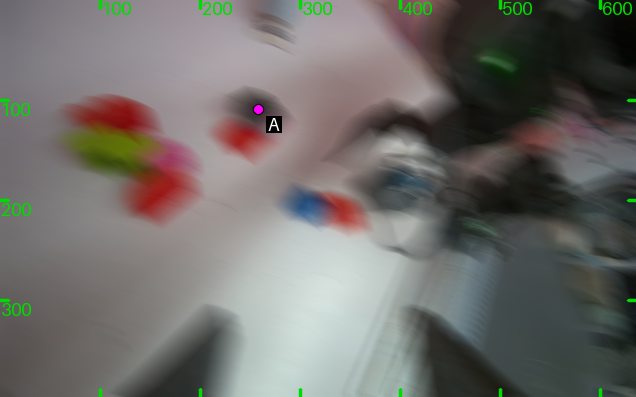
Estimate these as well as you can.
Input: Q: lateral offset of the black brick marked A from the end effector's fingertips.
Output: Should be 6.4 centimeters left.
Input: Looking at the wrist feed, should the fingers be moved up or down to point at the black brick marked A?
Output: Move the hand up.
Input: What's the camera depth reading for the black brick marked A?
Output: Its depth is about 23.8 centimeters.
